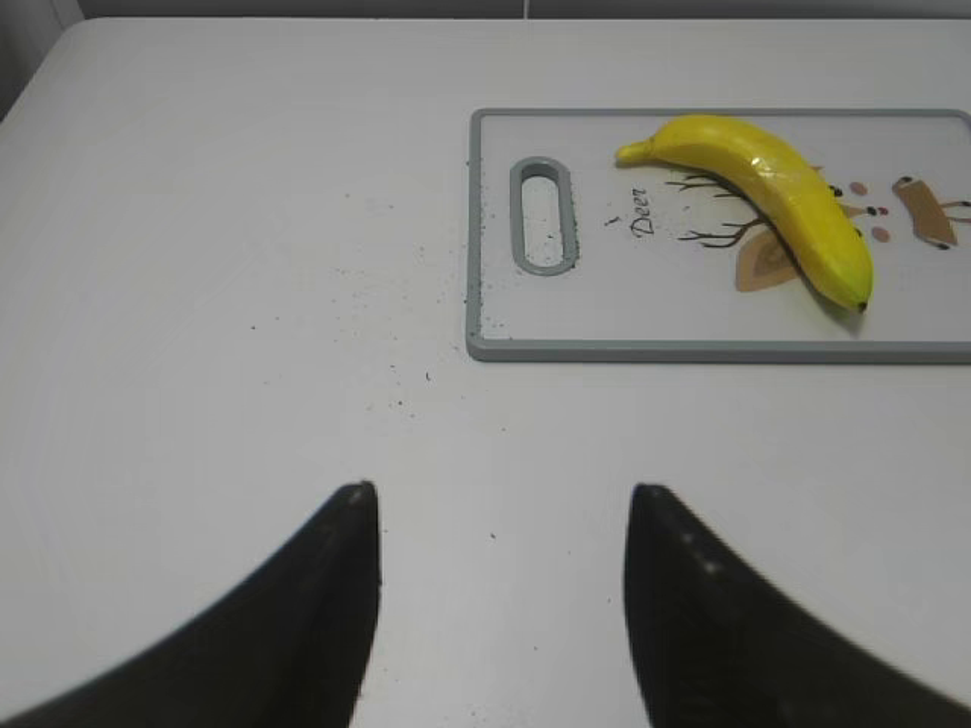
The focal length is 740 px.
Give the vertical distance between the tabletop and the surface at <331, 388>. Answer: 0.000 m
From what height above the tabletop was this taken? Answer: 0.329 m
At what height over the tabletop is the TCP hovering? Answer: 0.215 m
